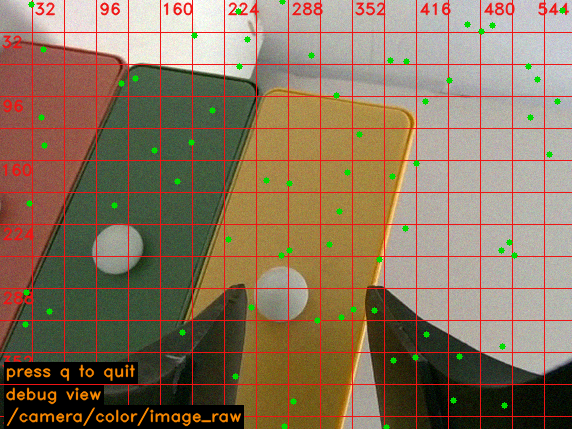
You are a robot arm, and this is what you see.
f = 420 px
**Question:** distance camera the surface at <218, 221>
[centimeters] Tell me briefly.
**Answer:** Looks like 18.0 centimeters.

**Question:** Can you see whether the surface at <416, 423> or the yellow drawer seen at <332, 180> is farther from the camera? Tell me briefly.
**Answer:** The yellow drawer seen at <332, 180>.

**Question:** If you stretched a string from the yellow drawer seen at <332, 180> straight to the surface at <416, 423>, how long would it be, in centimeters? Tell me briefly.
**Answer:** Best guess: 11.5 centimeters.

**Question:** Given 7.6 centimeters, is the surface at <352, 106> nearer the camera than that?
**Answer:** no

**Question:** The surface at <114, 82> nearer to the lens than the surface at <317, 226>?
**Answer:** no

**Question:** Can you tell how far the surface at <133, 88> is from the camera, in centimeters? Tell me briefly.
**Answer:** About 20.8 centimeters.

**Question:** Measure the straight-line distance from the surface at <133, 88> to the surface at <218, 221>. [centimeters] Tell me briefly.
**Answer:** Looks like 8.3 centimeters.

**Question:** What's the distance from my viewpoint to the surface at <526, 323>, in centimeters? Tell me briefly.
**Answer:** Looks like 49.6 centimeters.

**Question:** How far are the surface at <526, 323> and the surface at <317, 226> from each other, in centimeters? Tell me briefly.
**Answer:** ~45.0 centimeters

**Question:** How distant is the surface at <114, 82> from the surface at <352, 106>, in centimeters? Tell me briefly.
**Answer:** Approximately 11.7 centimeters.

